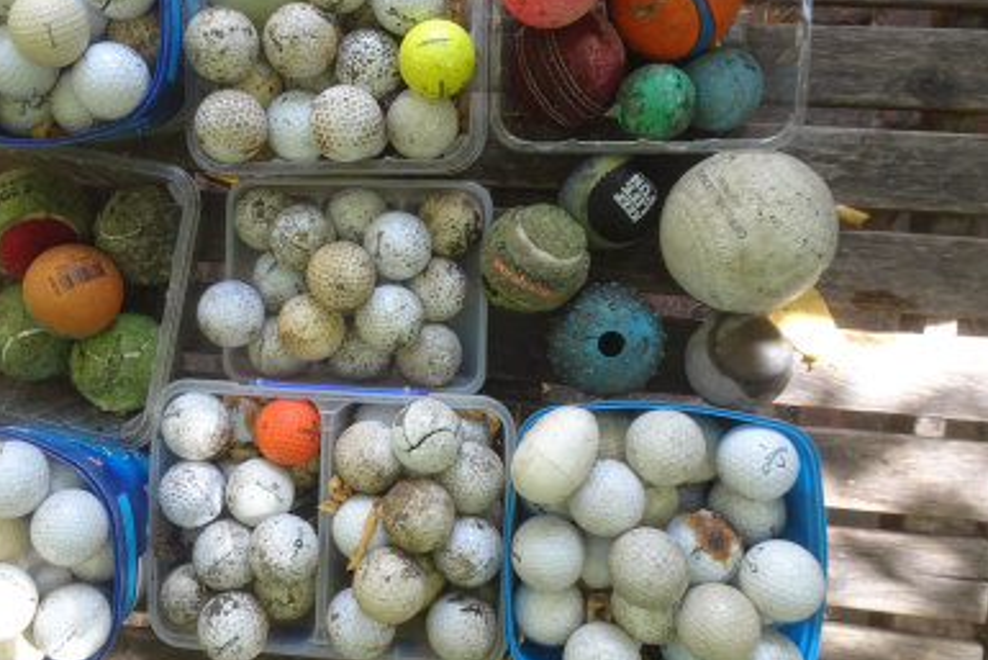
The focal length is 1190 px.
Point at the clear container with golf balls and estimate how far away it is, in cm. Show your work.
Location: (327, 525)
Edges: (152, 473), (499, 579)
Apparent size = sqrt((499 - 152)**2 + (579 - 473)**2) = 363 px
Physical size ~ 22.3 cm
Depth = focal length * physical size / apparent size = 1190 * 22.3 / 363 = 73.1 cm
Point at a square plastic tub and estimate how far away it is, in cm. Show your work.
Location: (322, 520)
Edges: (152, 520), (499, 525)
Apparent size = sqrt((499 - 152)**2 + (525 - 520)**2) = 347 px
Physical size ~ 21.5 cm
Depth = focal length * physical size / apparent size = 1190 * 21.5 / 347 = 73.7 cm
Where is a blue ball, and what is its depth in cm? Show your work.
Location: (606, 340)
Edges: (553, 363), (660, 319)
Apparent size = sqrt((660 - 553)**2 + (363 - 319)**2) = 116 px
Physical size ~ 6.8 cm
Depth = focal length * physical size / apparent size = 1190 * 6.8 / 116 = 69.8 cm
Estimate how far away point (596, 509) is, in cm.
64.8
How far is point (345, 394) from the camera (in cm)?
72.9
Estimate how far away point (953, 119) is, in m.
0.774
